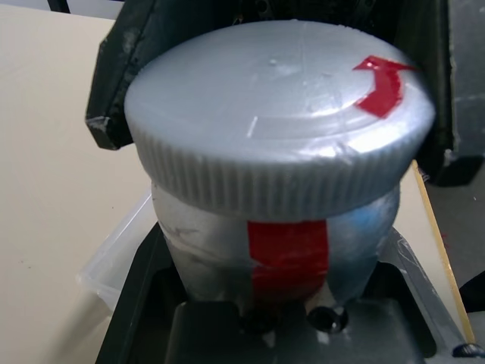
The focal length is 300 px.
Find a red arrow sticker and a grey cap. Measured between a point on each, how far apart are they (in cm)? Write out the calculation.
Red arrow sticker: pixel (380, 102), depth ≈ 5.3 cm
Grey cap: pixel (290, 120), depth ≈ 5.2 cm
Offset across the image ≈ 1.7 cm
Depth offset = 5.3 − 5.2 = 0.1 cm
Distance = √(offset across the image² + depth offset²) = √(1.7² + 0.1²) = 1.7 cm
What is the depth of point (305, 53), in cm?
6.5
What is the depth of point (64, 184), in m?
0.282
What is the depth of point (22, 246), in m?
0.228
